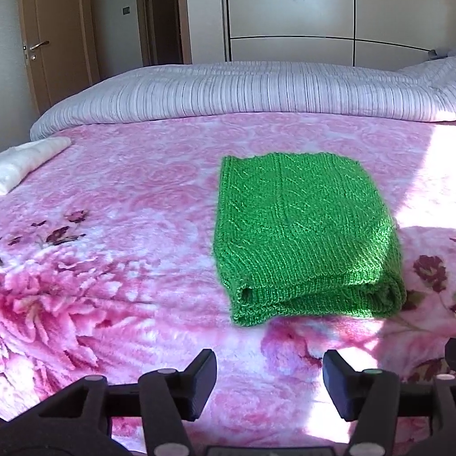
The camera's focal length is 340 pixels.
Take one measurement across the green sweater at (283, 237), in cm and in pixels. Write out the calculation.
True span ≈ 18.9 cm
Edges: (213, 242), (396, 230)
Span in pixels = √((396 − 213)² + (242 − 230)²) = 183 px
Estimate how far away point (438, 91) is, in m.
0.80
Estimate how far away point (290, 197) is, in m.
0.37
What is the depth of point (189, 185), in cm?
50.2
